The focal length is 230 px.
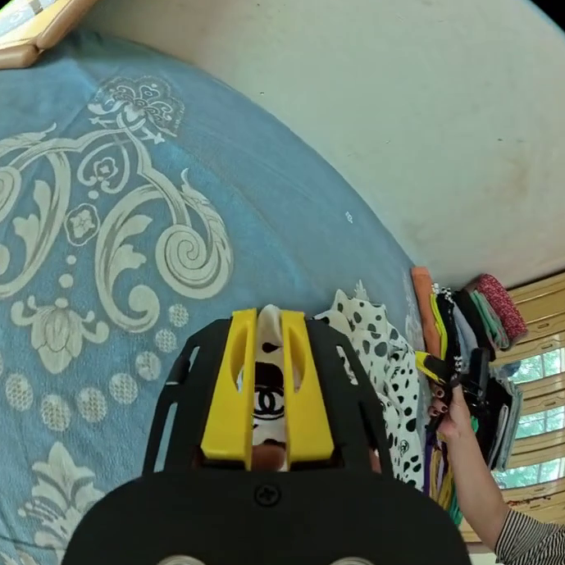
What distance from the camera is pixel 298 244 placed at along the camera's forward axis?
335 mm

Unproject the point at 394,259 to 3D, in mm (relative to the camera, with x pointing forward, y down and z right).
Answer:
(739, -87, 377)

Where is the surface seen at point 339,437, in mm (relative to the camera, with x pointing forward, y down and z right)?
(59, 47, 19)

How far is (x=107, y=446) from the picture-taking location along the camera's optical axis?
0.10 m

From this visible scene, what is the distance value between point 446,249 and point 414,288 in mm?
306

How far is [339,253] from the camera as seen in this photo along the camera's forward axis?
0.42m

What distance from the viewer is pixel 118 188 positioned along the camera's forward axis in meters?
0.17

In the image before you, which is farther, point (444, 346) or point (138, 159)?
point (444, 346)

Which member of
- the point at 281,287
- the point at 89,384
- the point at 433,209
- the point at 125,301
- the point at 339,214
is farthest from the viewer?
the point at 433,209

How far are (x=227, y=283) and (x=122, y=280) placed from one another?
100 millimetres

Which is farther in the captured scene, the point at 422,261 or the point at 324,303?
the point at 422,261

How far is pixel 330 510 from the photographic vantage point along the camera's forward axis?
0.04m

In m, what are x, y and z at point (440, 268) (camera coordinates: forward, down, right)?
(1.132, -0.108, 0.884)

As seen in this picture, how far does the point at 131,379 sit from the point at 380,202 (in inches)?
31.38

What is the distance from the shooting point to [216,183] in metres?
0.26

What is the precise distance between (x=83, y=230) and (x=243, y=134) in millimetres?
292

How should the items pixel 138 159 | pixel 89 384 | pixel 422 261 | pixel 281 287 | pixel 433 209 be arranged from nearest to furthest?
pixel 89 384 → pixel 138 159 → pixel 281 287 → pixel 433 209 → pixel 422 261

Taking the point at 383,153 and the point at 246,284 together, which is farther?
the point at 383,153

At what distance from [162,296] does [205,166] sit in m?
0.17

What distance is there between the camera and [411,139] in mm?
498

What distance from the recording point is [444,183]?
613 mm

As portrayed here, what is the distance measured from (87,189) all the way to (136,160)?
2.50 inches

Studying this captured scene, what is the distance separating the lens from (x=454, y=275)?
118.9 centimetres
